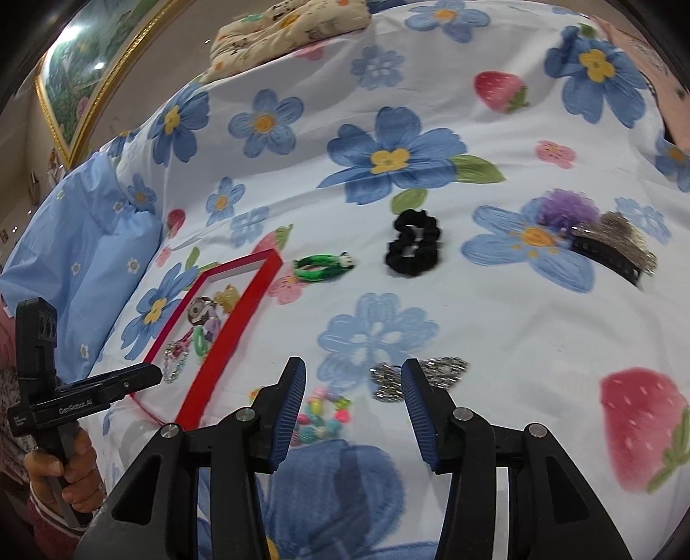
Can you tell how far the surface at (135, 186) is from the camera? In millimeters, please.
Roughly 629mm.
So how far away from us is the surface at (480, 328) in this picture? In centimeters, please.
Roughly 19.5cm.
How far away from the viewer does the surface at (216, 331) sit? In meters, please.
Roughly 0.330m.
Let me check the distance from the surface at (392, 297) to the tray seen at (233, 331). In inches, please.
Roughly 7.6in.
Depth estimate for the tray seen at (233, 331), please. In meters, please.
Roughly 0.298m.
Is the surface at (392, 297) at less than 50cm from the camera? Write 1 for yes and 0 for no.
1
